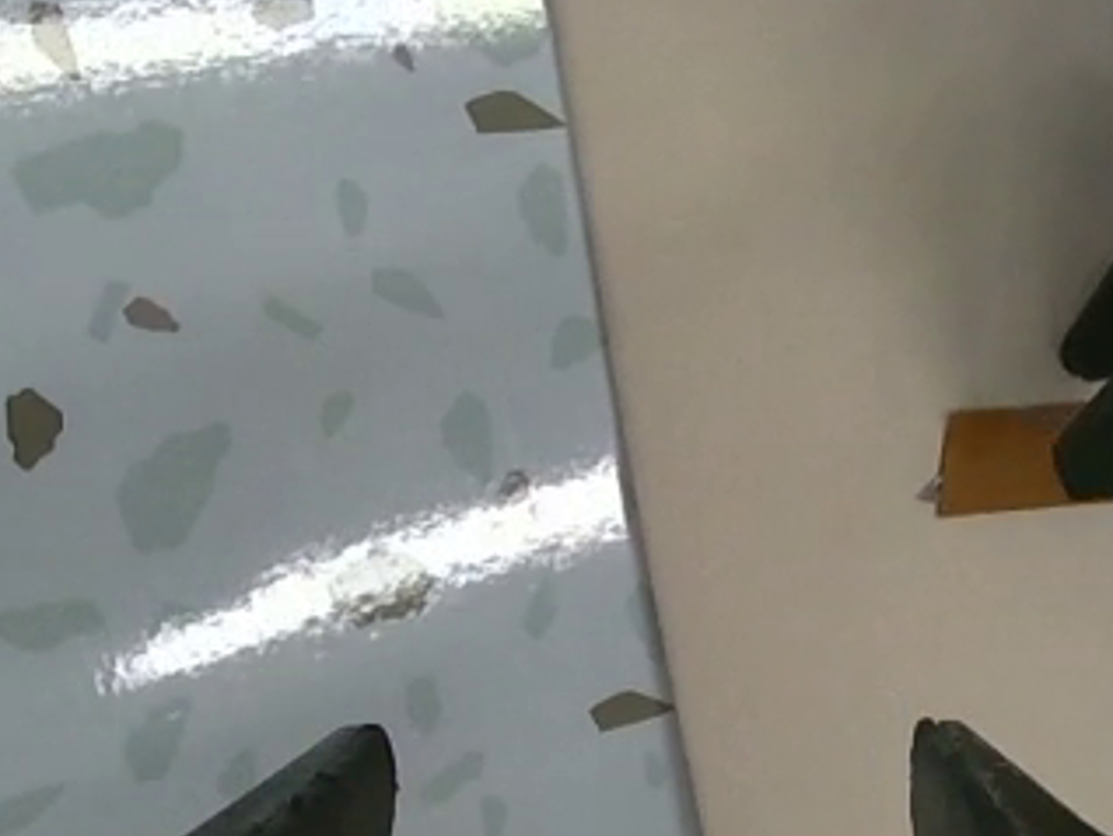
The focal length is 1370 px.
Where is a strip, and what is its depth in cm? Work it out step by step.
Pixel: (999, 463)
Endpoints: (1004, 406), (1013, 510)
Apparent span = sqrt((1013 - 1004)^2 + (510 - 406)^2) = 104 px
Actual span ≈ 2.5 cm
Distance = focal length * actual span / apparent span = 1370 * 2.5 / 104 = 32.9 cm
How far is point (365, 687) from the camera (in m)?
0.25
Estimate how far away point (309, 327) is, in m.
0.24
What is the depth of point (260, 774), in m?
0.24
